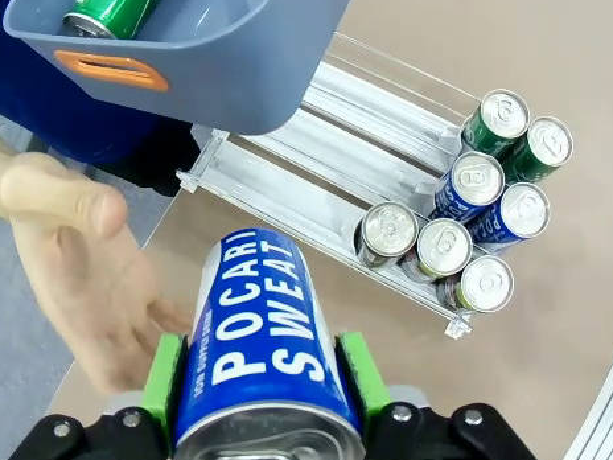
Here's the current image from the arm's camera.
depth to the blue can at (266, 352): 5 inches
depth to the dispenser lanes at (342, 146): 23 inches
depth to the spot at pixel (289, 221): 22 inches
